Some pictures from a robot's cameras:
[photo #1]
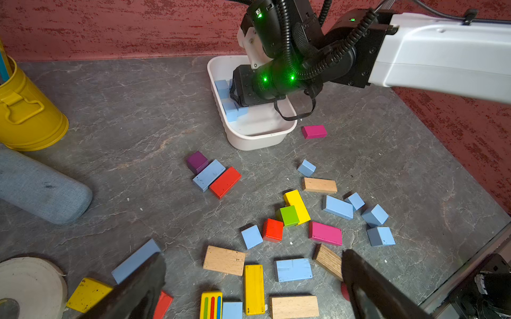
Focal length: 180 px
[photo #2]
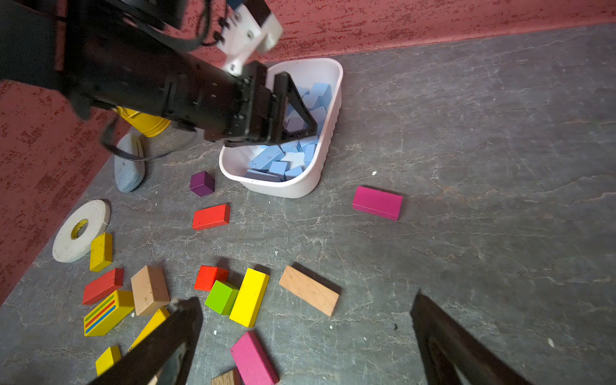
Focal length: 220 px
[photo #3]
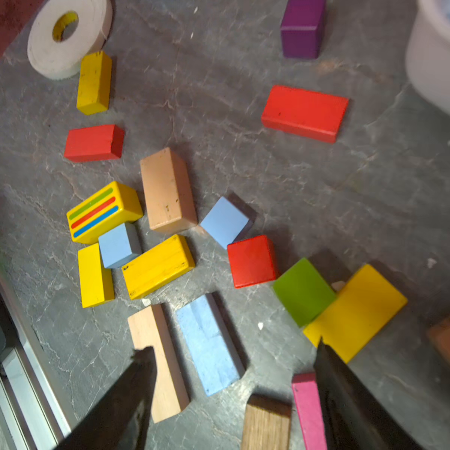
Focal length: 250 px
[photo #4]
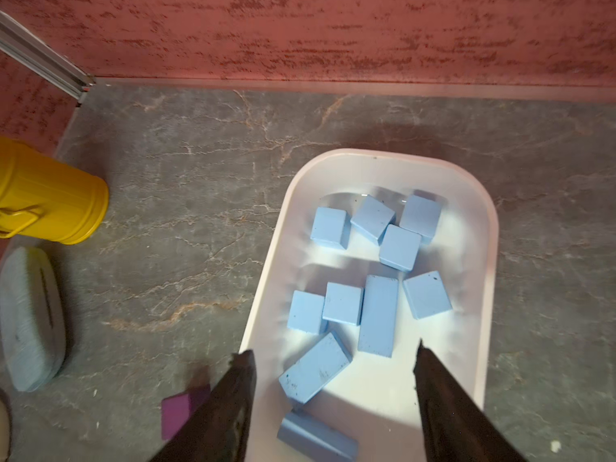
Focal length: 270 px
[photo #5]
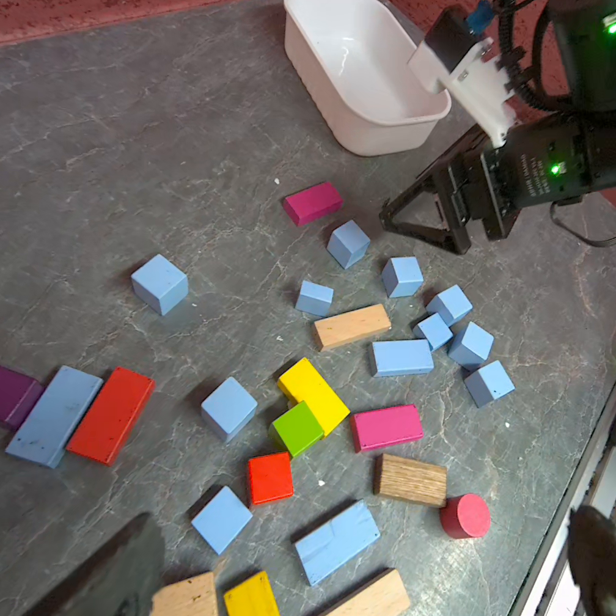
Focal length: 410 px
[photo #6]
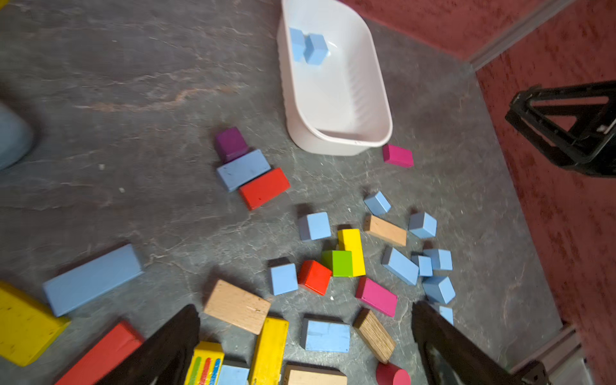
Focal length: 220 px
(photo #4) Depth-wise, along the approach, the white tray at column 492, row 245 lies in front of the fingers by 9.7 centimeters.
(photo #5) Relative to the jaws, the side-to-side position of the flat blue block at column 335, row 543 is 2.2 centimeters to the left.
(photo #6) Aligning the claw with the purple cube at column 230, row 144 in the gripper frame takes 8.8 centimeters to the left and 1.9 centimeters up.
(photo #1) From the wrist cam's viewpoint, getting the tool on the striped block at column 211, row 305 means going down.
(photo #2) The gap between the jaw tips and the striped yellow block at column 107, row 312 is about 37.8 centimeters.
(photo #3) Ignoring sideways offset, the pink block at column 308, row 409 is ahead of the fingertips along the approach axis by 3.1 centimeters.
